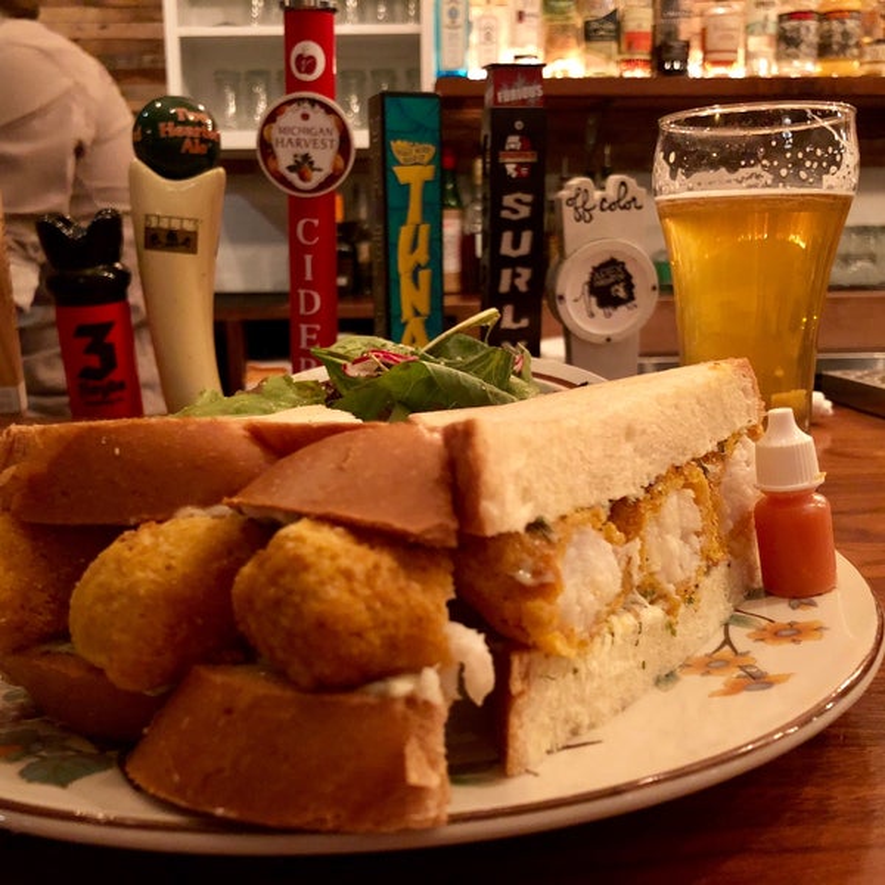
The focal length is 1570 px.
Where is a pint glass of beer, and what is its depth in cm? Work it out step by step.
Pixel: (755, 232)
Edge pixels: (755, 105), (767, 406)
Size in pixels = √((767 − 755)² + (406 − 105)²) = 301 px
True size ≈ 12.4 cm
Distance = focal length × true size ÷ size in pixels = 1570 × 12.4 ÷ 301 = 64.7 cm
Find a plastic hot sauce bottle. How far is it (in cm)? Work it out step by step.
Pixel: (792, 512)
Edge pixels: (779, 409), (803, 598)
Size in pixels = √((803 − 779)² + (598 − 409)²) = 191 px
True size ≈ 5.9 cm
Distance = focal length × true size ÷ size in pixels = 1570 × 5.9 ÷ 191 = 48.5 cm
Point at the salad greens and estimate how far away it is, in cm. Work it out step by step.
Pixel: (394, 376)
Edge pixels: (182, 412), (530, 362)
Size in pixels = √((530 − 182)² + (412 − 362)²) = 352 px
True size ≈ 12.9 cm
Distance = focal length × true size ÷ size in pixels = 1570 × 12.9 ÷ 352 = 57.5 cm
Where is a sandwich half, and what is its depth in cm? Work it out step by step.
Pixel: (601, 540)
Edge pixels: (503, 764), (686, 366)
Size in pixels = √((686 − 503)² + (764 − 366)²) = 438 px
True size ≈ 11.8 cm
Distance = focal length × true size ÷ size in pixels = 1570 × 11.8 ÷ 438 = 42.3 cm
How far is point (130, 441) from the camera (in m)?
0.398
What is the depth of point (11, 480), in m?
0.407
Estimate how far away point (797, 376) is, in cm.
67.0
